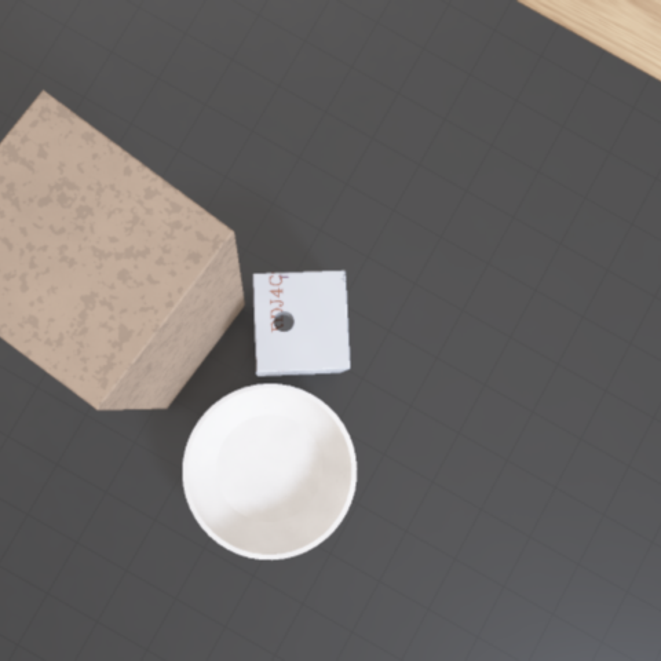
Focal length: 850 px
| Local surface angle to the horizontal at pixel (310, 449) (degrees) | 1 deg |
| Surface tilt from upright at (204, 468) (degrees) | 42 deg |
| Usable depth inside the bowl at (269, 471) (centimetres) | 3 centimetres |
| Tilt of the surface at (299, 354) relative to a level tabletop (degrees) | 0 deg |
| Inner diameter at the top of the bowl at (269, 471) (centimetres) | 11 centimetres |
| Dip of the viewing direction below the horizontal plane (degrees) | 83 deg |
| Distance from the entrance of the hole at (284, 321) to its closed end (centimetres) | 2 centimetres |
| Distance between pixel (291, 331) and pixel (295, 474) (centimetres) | 11 centimetres |
